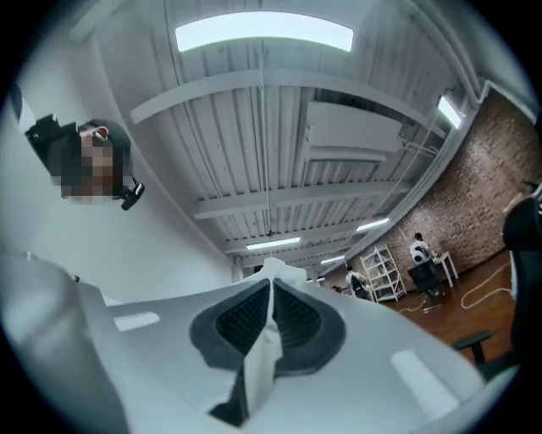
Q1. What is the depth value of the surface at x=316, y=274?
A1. The surface at x=316, y=274 sits about 518.0 cm away.

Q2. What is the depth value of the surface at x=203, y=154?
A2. The surface at x=203, y=154 sits about 154.1 cm away.

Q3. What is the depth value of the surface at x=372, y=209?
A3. The surface at x=372, y=209 sits about 347.7 cm away.

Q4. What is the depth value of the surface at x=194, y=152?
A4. The surface at x=194, y=152 sits about 147.7 cm away.

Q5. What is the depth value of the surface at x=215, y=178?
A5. The surface at x=215, y=178 sits about 189.3 cm away.

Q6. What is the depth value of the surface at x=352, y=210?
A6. The surface at x=352, y=210 sits about 332.8 cm away.

